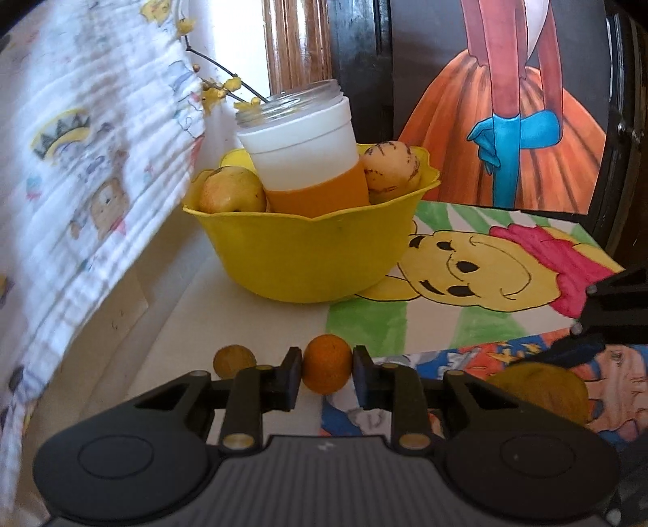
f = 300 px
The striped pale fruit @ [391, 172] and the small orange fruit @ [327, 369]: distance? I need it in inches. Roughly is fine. 6 inches.
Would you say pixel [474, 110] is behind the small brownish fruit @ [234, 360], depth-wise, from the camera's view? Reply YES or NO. YES.
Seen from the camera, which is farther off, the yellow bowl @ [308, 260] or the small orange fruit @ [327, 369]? The yellow bowl.
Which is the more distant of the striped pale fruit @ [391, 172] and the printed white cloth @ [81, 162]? The striped pale fruit.
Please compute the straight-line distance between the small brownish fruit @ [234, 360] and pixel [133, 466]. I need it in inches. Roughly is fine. 6 inches.
